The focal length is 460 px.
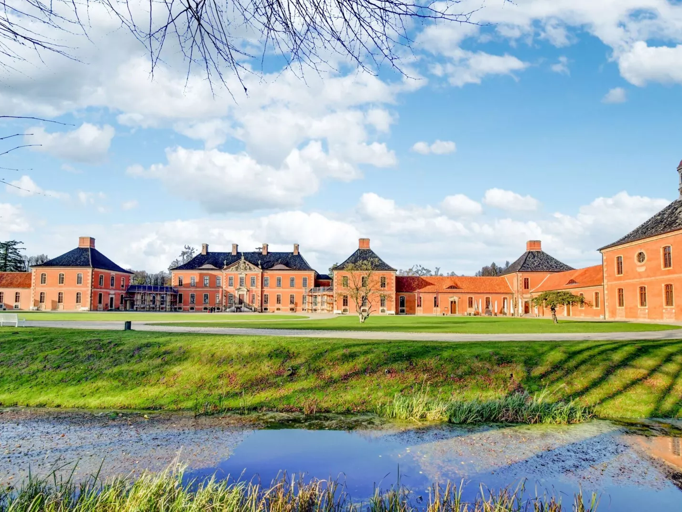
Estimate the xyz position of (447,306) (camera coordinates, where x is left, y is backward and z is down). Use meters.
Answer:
(-12.41, -53.54, 5.89)

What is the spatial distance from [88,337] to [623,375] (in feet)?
49.8

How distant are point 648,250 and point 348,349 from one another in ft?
89.0

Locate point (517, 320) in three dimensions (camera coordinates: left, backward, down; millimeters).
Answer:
(-12033, -31248, 4434)

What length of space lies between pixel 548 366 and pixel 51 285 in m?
61.4

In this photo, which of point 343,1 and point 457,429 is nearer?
point 343,1

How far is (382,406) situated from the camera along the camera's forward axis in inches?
381

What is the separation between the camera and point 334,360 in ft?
38.9

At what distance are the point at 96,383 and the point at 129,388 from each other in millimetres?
954

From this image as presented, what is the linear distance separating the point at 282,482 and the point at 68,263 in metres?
61.8

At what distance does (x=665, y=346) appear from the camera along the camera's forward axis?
13.0 meters

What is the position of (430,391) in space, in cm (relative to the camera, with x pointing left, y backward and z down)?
(-203, -1042, 307)

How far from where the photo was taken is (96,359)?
41.1ft

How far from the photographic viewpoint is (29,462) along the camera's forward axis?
6.55 metres

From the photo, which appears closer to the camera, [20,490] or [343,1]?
[343,1]

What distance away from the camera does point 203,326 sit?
850 inches

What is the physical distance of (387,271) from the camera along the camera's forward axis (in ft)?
179

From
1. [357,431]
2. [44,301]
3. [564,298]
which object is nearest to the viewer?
[357,431]

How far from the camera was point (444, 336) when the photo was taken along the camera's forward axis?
16.6m

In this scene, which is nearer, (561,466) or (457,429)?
(561,466)

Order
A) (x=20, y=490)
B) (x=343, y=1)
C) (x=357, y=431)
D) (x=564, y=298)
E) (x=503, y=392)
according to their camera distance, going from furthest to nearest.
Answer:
(x=564, y=298), (x=503, y=392), (x=357, y=431), (x=20, y=490), (x=343, y=1)

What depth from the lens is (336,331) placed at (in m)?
19.0

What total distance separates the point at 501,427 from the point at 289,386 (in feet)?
15.6
